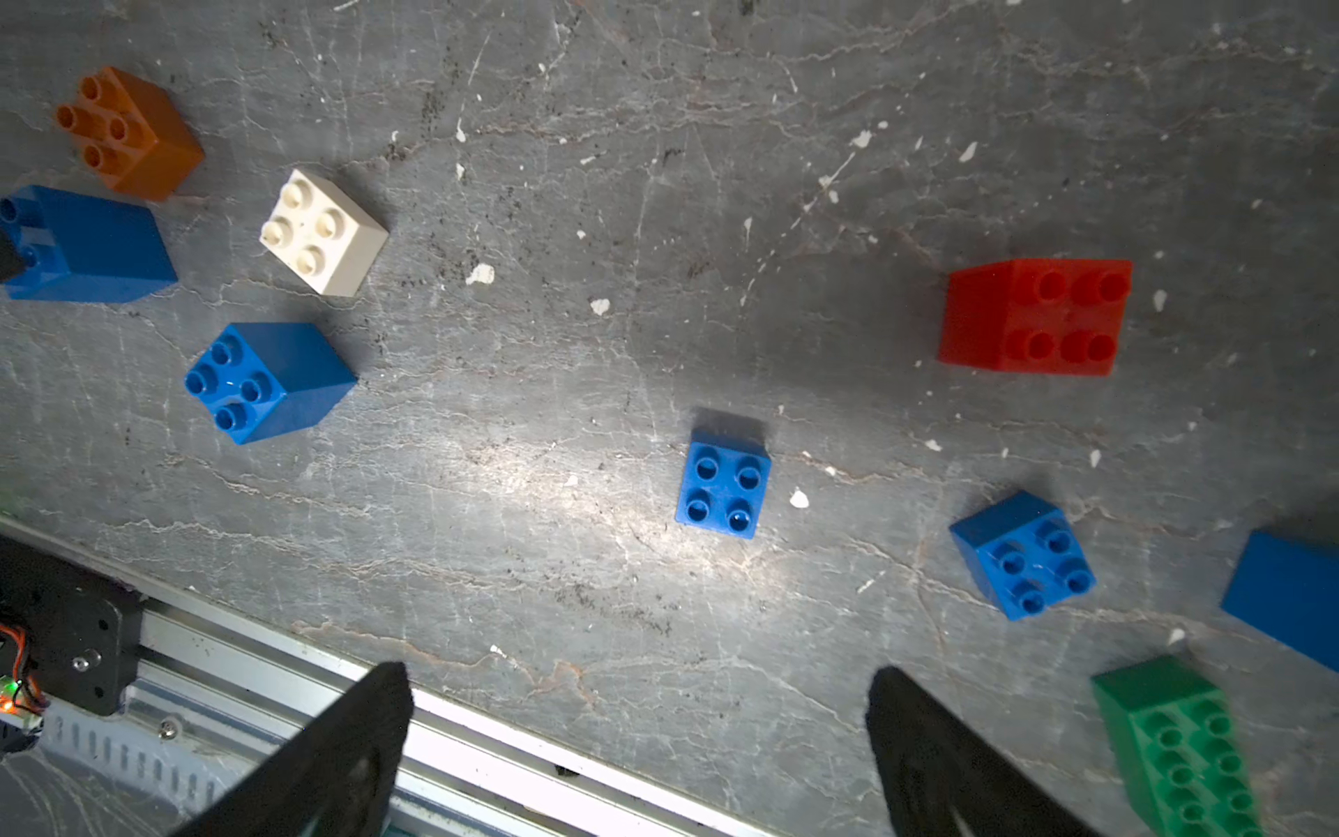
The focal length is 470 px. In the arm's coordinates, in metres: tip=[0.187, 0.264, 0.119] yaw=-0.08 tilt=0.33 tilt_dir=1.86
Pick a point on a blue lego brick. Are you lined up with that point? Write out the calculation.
Blue lego brick: pixel (272, 376)
Where the gripper would land: (677, 518)
Error right in the image ≈ -0.150 m
Error up in the image ≈ 0.052 m
Image right, in the arm's axes = (cos(yaw), sin(yaw)) = (cos(-0.08), sin(-0.08)) = (0.997, -0.080)
Image up, in the arm's axes = (-sin(yaw), cos(yaw)) = (0.080, 0.997)
Move = error right * image right + error up * image up = -0.150 * (0.997, -0.080) + 0.052 * (0.080, 0.997) = (-0.145, 0.064) m
New position = tip + move = (0.187, 0.264) + (-0.145, 0.064) = (0.042, 0.328) m
Distance to move = sqrt((-0.145)^2 + 0.064^2) = 0.158 m
Lined up (within 0.02 m)? 0.158 >= 0.02, so no
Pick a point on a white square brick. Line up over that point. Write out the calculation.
White square brick: pixel (323, 236)
Where the gripper would land: (677, 518)
Error right in the image ≈ -0.135 m
Error up in the image ≈ 0.100 m
Image right, in the arm's axes = (cos(yaw), sin(yaw)) = (cos(-0.08), sin(-0.08)) = (0.997, -0.080)
Image up, in the arm's axes = (-sin(yaw), cos(yaw)) = (0.080, 0.997)
Move = error right * image right + error up * image up = -0.135 * (0.997, -0.080) + 0.100 * (0.080, 0.997) = (-0.127, 0.111) m
New position = tip + move = (0.187, 0.264) + (-0.127, 0.111) = (0.060, 0.375) m
Distance to move = sqrt((-0.127)^2 + 0.111^2) = 0.169 m
Lined up to begin with (within 0.02 m)? 0.169 >= 0.02, so no
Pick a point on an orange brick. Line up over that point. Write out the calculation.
Orange brick: pixel (123, 123)
Where the gripper would land: (677, 518)
Error right in the image ≈ -0.216 m
Error up in the image ≈ 0.142 m
Image right, in the arm's axes = (cos(yaw), sin(yaw)) = (cos(-0.08), sin(-0.08)) = (0.997, -0.080)
Image up, in the arm's axes = (-sin(yaw), cos(yaw)) = (0.080, 0.997)
Move = error right * image right + error up * image up = -0.216 * (0.997, -0.080) + 0.142 * (0.080, 0.997) = (-0.204, 0.159) m
New position = tip + move = (0.187, 0.264) + (-0.204, 0.159) = (-0.017, 0.423) m
Distance to move = sqrt((-0.204)^2 + 0.159^2) = 0.259 m
Lined up to begin with (within 0.02 m)? 0.259 >= 0.02, so no
